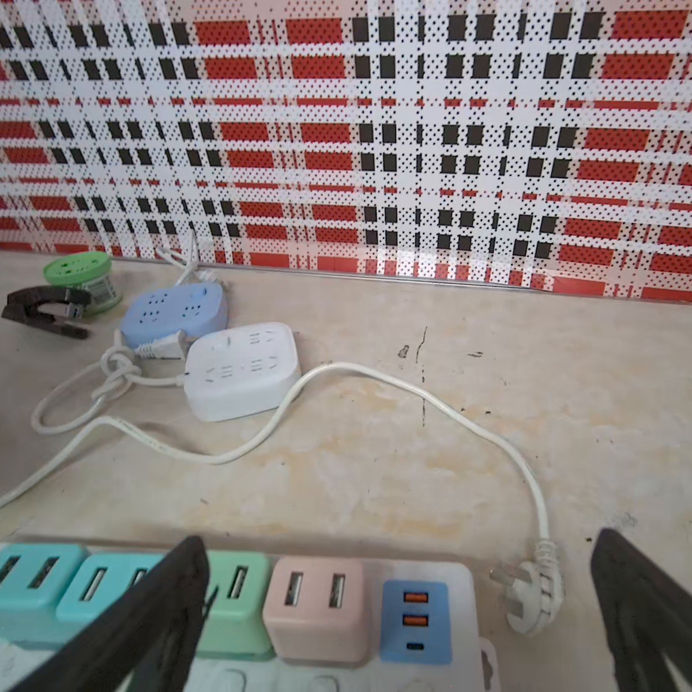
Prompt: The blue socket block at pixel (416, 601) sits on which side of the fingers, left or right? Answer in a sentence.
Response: The blue socket block at pixel (416, 601) lies to the gripper's right.

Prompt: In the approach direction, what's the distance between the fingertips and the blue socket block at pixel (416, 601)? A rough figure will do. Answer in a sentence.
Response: Moving straight along its axis, the tool tip reaches the level of the blue socket block at pixel (416, 601) after 6 cm.

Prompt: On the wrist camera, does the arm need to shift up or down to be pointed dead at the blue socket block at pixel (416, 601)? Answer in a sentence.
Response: Judging by the wrist camera, the tool tip reaches alignment with the blue socket block at pixel (416, 601) by moving down.

